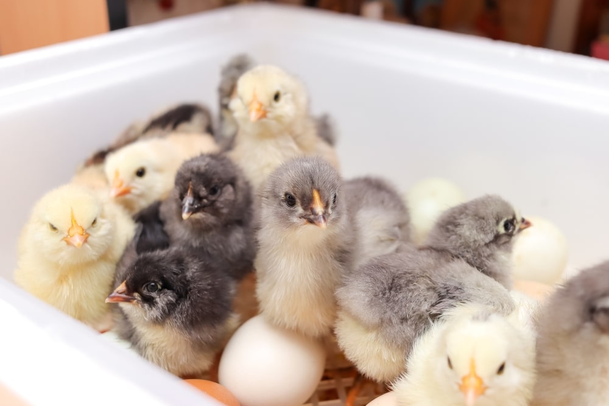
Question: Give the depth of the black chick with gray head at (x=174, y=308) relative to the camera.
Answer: About 0.429 meters from the camera.

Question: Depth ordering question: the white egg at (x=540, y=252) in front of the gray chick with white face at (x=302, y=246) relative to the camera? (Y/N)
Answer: N

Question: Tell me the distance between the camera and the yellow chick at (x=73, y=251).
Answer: Looks like 0.447 meters.

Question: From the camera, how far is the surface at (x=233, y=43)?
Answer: Depth: 0.651 meters.

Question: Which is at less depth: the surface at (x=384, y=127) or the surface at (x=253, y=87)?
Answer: Looks like the surface at (x=253, y=87).

